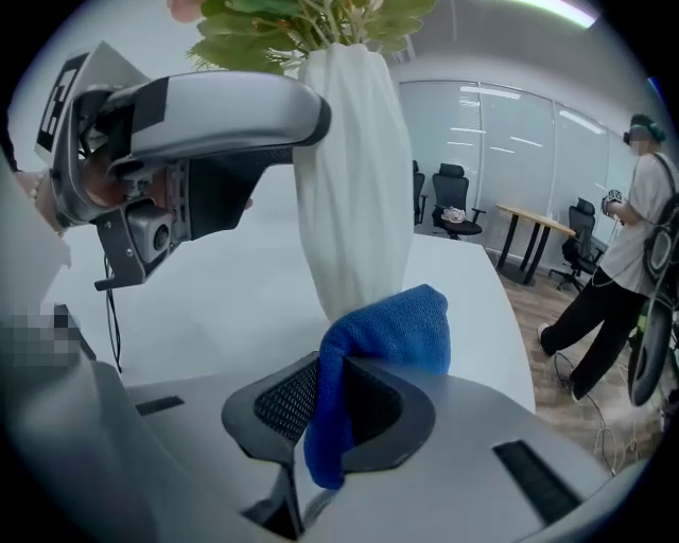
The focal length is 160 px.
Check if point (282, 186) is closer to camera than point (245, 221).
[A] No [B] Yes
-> [A] No
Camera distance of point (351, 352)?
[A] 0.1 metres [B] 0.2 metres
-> [A] 0.1 metres
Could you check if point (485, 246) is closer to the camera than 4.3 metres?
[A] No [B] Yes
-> [B] Yes
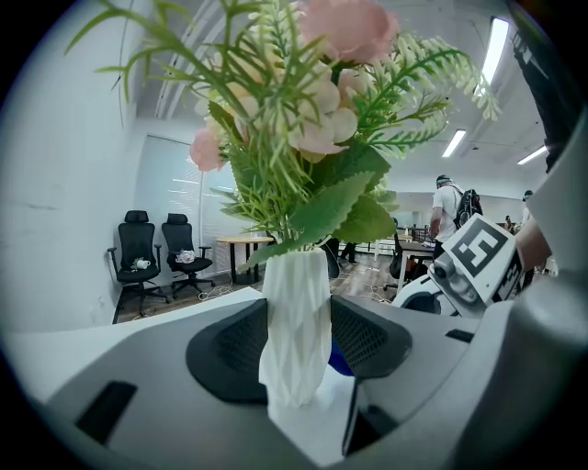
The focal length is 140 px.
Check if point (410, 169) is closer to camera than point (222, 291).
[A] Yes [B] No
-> [B] No
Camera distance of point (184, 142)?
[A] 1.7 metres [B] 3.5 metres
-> [A] 1.7 metres
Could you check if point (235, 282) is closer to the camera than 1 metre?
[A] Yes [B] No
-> [B] No
